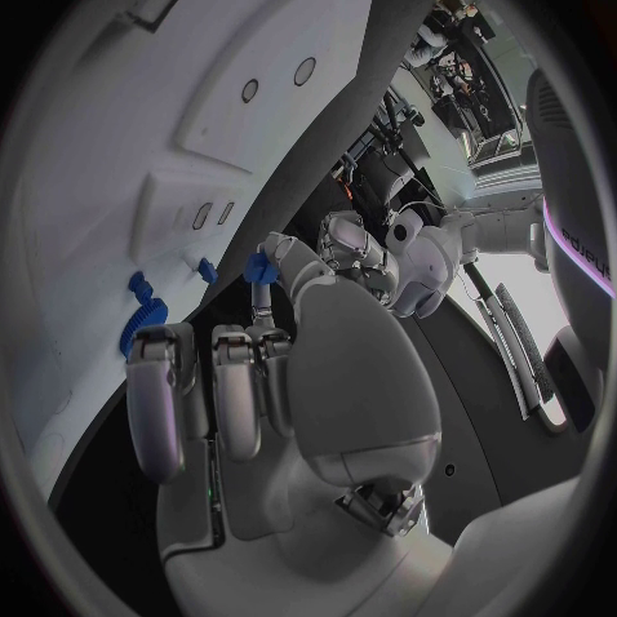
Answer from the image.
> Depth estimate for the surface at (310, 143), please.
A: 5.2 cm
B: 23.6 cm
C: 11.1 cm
B
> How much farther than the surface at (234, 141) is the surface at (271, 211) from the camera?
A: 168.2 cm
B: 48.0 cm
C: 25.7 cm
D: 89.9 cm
C
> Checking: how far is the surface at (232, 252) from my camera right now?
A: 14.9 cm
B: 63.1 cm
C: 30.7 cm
C
